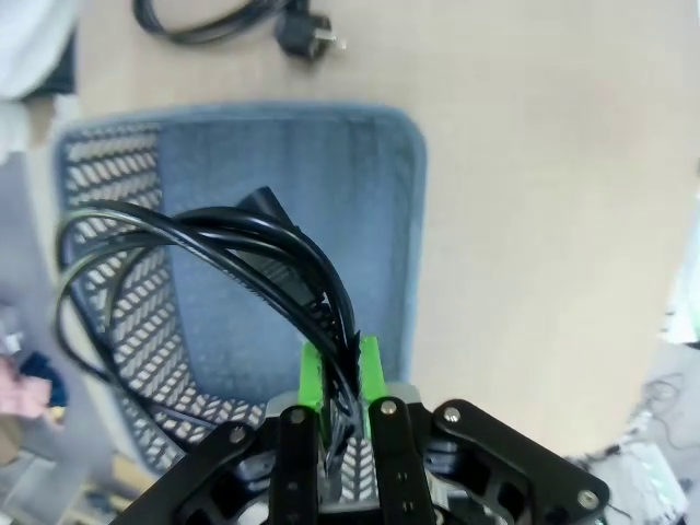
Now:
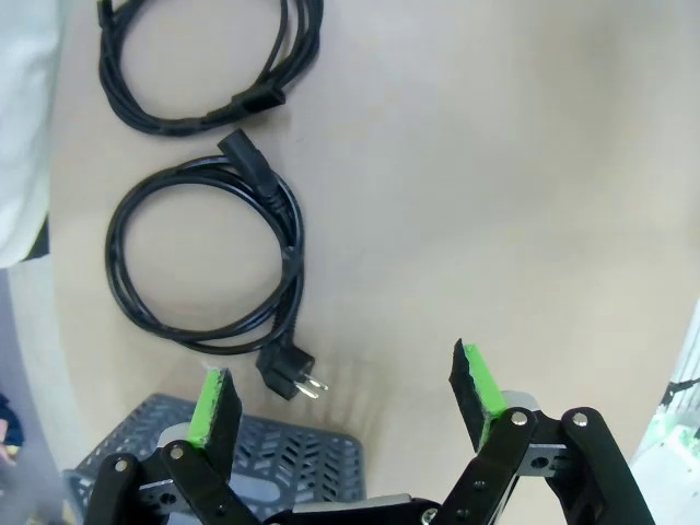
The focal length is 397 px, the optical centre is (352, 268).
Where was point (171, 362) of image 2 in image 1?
[189, 78]
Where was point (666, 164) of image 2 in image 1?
out of view
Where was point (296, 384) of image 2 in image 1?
[315, 31]
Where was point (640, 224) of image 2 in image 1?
out of view
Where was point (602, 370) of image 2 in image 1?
[628, 49]
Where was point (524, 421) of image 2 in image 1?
on the gripper
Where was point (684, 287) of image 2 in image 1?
out of view
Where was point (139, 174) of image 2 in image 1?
out of view
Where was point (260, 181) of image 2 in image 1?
out of view
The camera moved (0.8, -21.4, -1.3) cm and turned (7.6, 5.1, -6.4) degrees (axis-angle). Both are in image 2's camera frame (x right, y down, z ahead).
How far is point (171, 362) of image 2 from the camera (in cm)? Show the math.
Same point in image 1: (189, 78)
Lens distortion: too large to triangulate
Depth by eye ~ 30.5 cm
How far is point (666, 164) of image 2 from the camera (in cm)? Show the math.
Same point in image 1: out of view, so can't triangulate
Depth by eye ~ 24.4 cm
